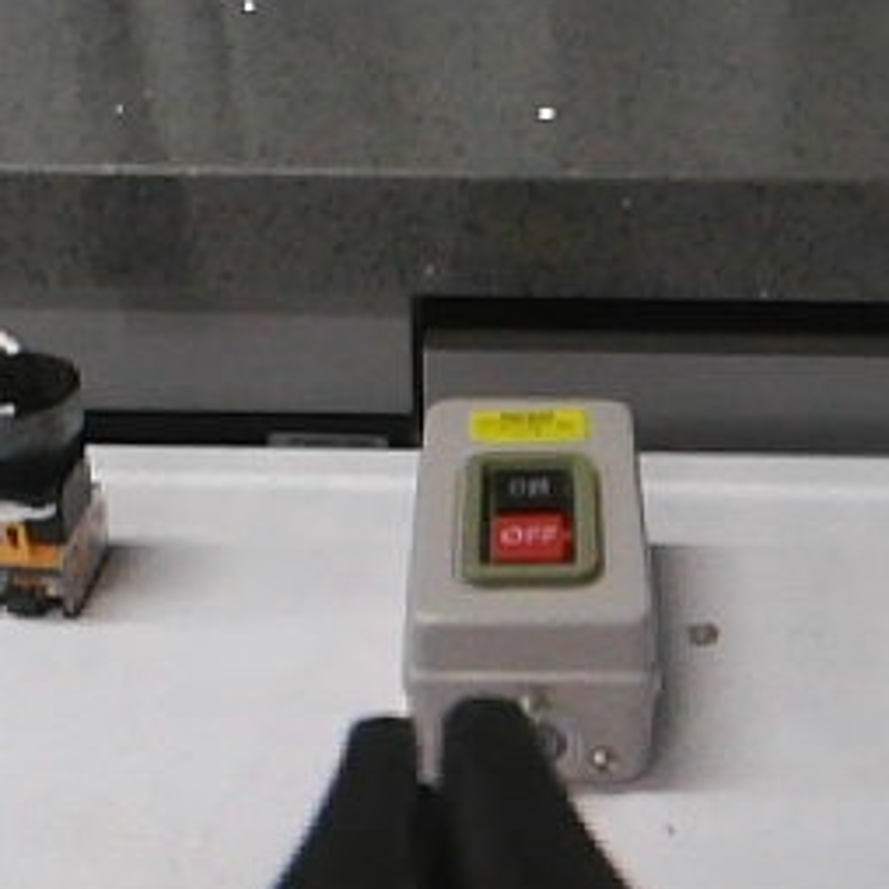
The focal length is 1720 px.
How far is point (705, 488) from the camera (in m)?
0.516
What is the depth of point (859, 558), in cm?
48.1
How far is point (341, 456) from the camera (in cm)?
53.7
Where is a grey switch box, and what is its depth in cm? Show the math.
Location: (526, 582)
Endpoints: (411, 591), (652, 591)
Apparent size = 652 − 411 = 241 px
Actual size ≈ 5.5 cm
Depth = focal length × actual size / apparent size = 1720 × 5.5 / 241 = 39.3 cm
